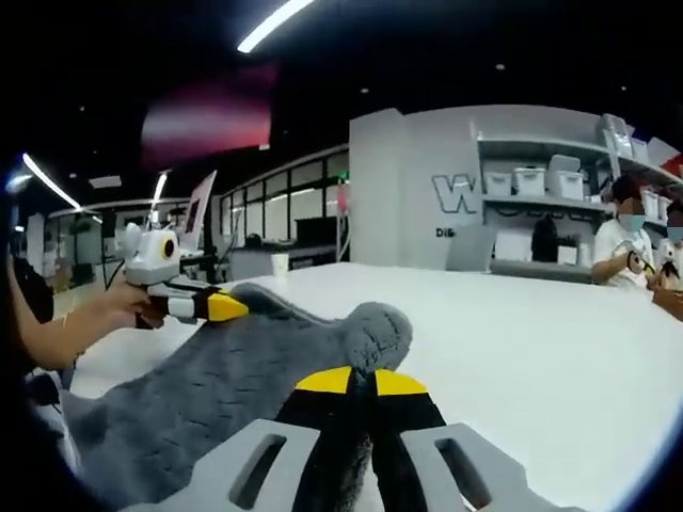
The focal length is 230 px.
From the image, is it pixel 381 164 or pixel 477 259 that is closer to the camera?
pixel 477 259

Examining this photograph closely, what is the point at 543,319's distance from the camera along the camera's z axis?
351 millimetres

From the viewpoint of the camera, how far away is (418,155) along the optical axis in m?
2.573

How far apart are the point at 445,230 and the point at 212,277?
8.124 feet

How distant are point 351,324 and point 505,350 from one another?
0.923ft

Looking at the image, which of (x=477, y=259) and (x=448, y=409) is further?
(x=477, y=259)

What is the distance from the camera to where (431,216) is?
260.6 centimetres

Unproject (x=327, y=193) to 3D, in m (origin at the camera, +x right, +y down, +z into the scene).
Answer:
(-0.483, -1.285, 3.957)

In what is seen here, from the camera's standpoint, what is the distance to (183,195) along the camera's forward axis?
4591mm

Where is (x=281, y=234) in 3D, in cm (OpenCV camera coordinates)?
(-157.8, -65.7, 472.9)

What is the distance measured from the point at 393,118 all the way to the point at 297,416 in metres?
3.137

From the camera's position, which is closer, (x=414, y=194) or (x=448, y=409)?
(x=448, y=409)

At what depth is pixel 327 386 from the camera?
0.282 ft

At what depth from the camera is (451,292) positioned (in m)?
0.618

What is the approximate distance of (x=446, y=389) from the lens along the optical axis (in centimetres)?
21.2

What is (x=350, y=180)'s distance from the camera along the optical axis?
289.0 cm

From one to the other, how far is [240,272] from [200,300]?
2.549 metres
